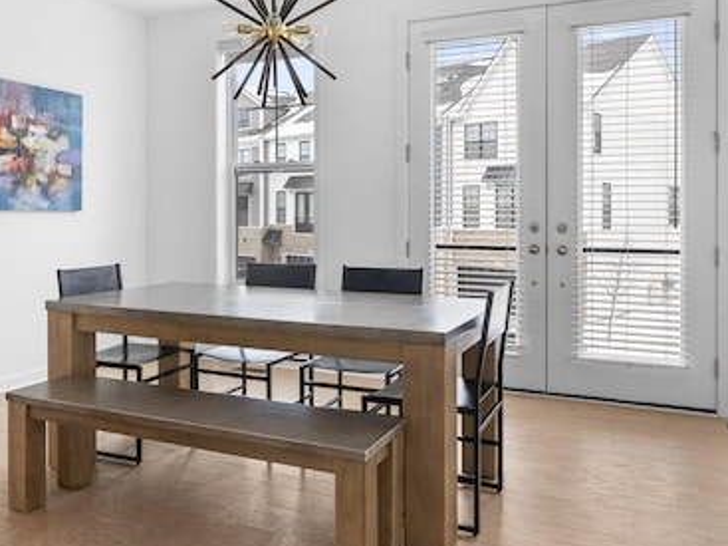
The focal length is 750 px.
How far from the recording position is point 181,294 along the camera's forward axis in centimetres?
332

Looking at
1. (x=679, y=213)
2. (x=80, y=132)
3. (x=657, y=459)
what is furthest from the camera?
(x=80, y=132)

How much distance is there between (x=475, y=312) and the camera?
9.40 ft

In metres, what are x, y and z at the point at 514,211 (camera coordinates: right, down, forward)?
(0.90, -0.38, 4.54)

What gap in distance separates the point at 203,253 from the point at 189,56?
1.46 m

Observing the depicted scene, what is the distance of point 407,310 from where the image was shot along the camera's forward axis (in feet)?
9.50

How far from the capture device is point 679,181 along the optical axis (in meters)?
4.16

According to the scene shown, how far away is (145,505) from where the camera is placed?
289 cm

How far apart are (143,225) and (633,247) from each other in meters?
3.49

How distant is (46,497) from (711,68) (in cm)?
382

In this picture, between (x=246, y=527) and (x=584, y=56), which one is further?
(x=584, y=56)

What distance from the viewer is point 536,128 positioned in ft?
14.5

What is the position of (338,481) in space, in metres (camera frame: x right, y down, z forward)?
(-0.08, 0.61, 2.25)

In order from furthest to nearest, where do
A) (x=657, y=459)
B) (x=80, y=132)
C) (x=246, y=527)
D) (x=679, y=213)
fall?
(x=80, y=132)
(x=679, y=213)
(x=657, y=459)
(x=246, y=527)

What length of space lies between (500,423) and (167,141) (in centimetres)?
359

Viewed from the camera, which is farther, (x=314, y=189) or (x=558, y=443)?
(x=314, y=189)

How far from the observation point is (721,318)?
4.14 m

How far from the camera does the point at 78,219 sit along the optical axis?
5.03 metres

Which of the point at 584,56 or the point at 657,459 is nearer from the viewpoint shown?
the point at 657,459

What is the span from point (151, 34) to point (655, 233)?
3833mm

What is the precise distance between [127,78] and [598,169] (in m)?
3.38

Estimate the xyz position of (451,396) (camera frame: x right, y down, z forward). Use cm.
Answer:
(28, 40, 250)

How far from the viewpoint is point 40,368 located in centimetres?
483
